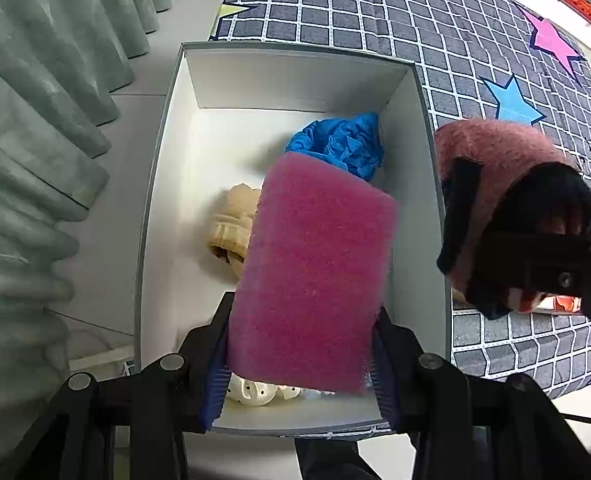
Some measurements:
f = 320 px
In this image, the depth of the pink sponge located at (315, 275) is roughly 9 cm.
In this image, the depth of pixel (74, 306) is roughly 77 cm.
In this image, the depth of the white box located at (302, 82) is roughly 27 cm.
